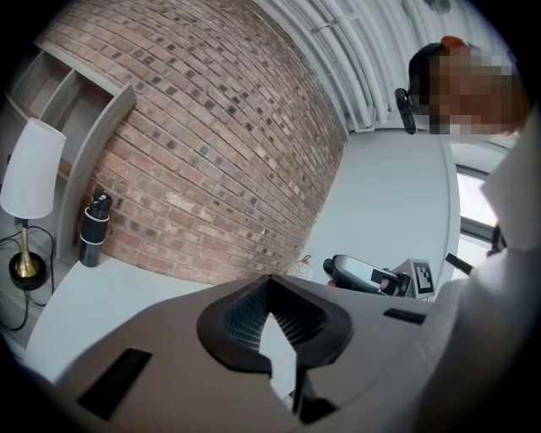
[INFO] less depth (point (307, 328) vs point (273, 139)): point (307, 328)
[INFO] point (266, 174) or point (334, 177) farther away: point (334, 177)
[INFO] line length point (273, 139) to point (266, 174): 8 inches
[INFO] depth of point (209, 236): 22 inches
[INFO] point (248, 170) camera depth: 24 inches
